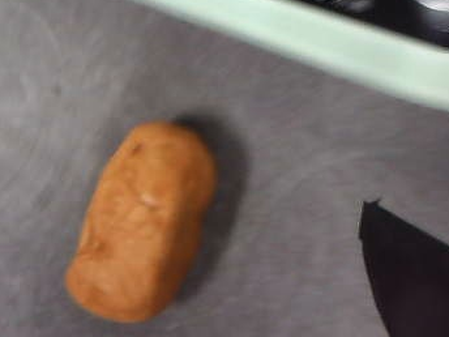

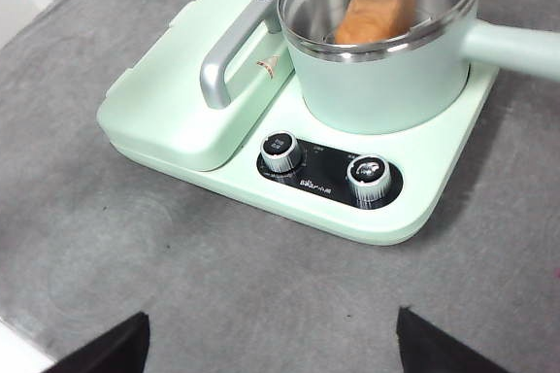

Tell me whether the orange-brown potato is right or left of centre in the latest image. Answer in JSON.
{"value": "right"}
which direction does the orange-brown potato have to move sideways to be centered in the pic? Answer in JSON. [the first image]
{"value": "right"}
